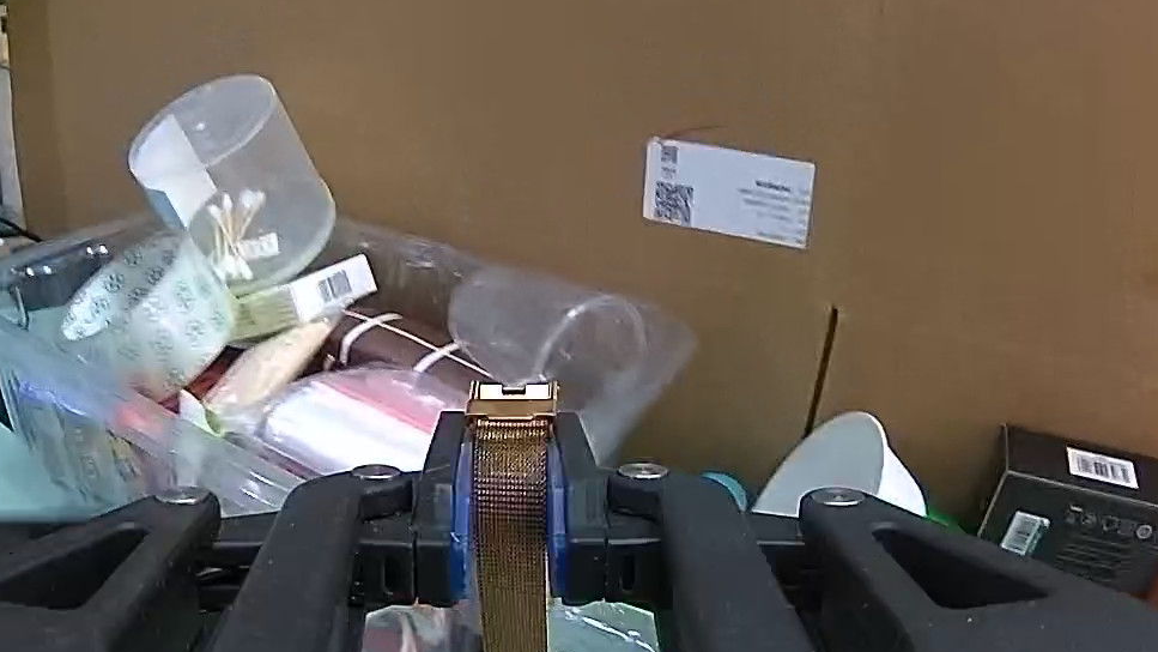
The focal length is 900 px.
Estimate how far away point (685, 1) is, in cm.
38.1
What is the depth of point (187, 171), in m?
0.417
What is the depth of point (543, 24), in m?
0.417
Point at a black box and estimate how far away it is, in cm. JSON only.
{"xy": [1103, 514], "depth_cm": 30.8}
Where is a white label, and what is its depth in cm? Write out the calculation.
Pixel: (744, 194)
Endpoints: (644, 175), (810, 206)
Apparent size = √((810 - 644)² + (206 - 175)²) = 169 px
Physical size ≈ 7.8 cm
Distance = focal length × physical size / apparent size = 900 × 7.8 / 169 = 41.5 cm
